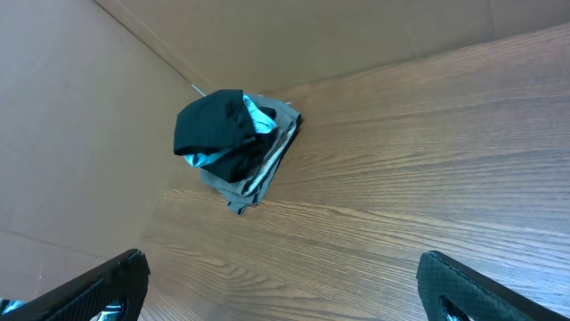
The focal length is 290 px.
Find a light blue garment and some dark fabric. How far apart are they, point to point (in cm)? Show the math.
Light blue garment: at (264, 124), depth ~ 68.9 cm
Dark fabric: at (215, 123), depth ~ 66.5 cm
Difference in the image plane ~ 11.1 cm
Depth difference = 68.9 - 66.5 = 2.4 cm
Total distance = sqrt(difference in the image plane**2 + depth difference**2) = sqrt(11.1**2 + 2.4**2) = 11.4 cm
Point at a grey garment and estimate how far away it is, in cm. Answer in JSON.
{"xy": [244, 192], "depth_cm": 69.0}
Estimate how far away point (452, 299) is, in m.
0.077
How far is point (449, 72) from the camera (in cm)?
57.6
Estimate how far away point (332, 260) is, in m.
0.506
